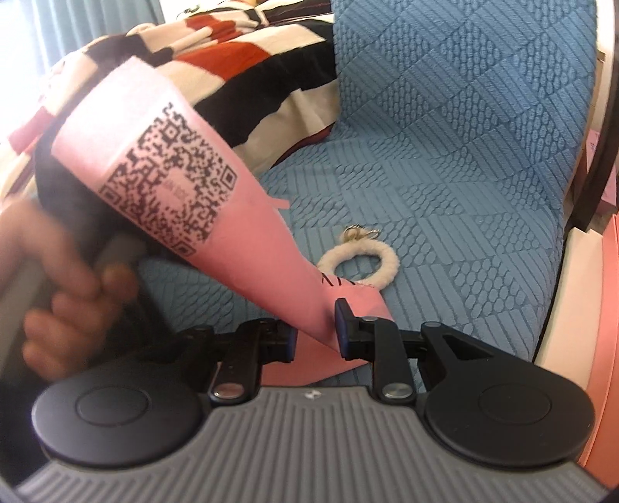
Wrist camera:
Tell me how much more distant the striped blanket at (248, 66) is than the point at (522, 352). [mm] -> 147 mm
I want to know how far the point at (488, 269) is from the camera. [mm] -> 225 mm
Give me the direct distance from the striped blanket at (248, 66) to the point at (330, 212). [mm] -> 221 mm
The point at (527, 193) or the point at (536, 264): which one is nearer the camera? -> the point at (536, 264)
